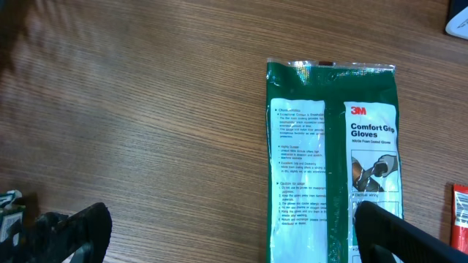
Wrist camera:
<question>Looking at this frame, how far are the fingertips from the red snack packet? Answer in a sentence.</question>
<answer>The separation between the fingertips and the red snack packet measures 10 inches.</answer>
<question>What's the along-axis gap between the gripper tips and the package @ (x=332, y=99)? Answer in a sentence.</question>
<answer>To be level with the package @ (x=332, y=99), the gripper must still advance 6 inches.</answer>
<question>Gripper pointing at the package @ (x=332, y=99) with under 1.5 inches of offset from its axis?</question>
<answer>no</answer>
